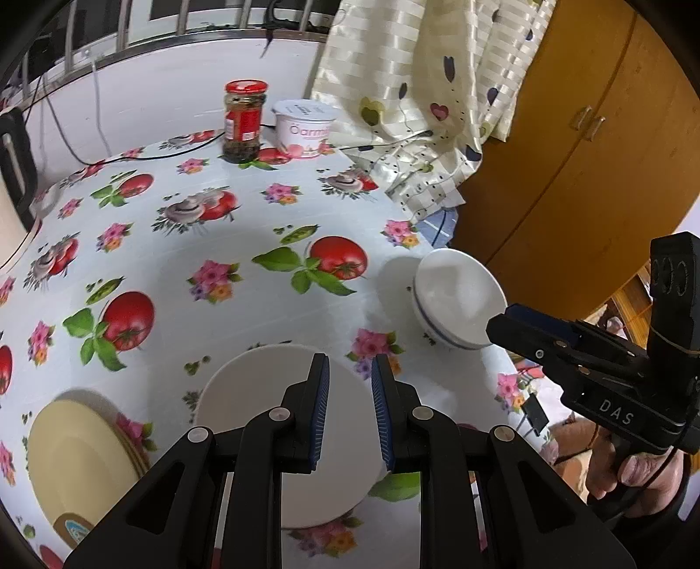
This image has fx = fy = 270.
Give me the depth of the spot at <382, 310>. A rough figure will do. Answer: 28 centimeters
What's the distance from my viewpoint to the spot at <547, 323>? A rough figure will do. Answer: 15 centimeters
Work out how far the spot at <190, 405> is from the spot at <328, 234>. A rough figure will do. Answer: 24 centimeters
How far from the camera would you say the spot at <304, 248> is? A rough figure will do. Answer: 31 centimeters
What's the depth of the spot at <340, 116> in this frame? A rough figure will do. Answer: 53 centimeters
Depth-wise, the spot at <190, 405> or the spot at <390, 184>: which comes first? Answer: the spot at <190, 405>
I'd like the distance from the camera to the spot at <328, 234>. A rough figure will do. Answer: 33 centimeters
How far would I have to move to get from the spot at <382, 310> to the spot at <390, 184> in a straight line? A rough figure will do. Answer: 40 centimeters
